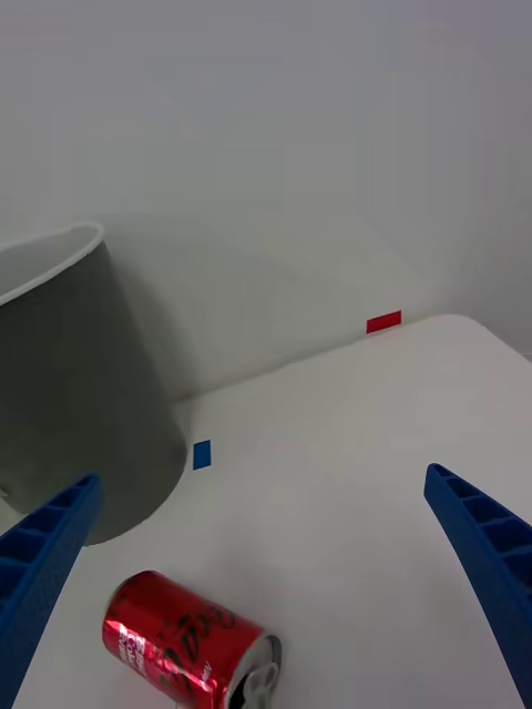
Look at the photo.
**Question:** What depth does the camera see the point at (420, 177) at (m)? Round it. Leave out the unit.
**Answer:** 0.44

**Question:** What is the depth value of the gray bin at (78, 387) (m)? Round it. Leave out the unit.
**Answer:** 0.31

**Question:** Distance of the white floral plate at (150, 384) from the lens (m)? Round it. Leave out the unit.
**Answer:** not found

**Question:** Find the red can. Give the pixel, then the depth in m.
**Answer:** (187, 653), 0.23 meters

